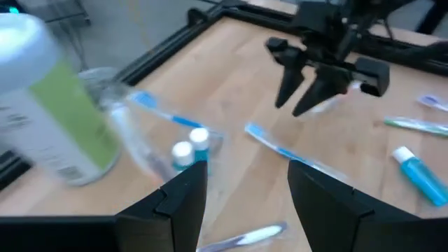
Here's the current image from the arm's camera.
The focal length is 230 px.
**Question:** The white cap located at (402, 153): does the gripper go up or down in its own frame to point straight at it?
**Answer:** Down.

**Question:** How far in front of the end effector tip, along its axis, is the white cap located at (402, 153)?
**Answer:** About 223 mm.

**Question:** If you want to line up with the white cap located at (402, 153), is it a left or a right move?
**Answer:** Right.

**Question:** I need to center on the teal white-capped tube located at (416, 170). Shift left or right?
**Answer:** Right.

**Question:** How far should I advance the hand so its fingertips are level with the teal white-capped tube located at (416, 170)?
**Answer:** About 196 mm.

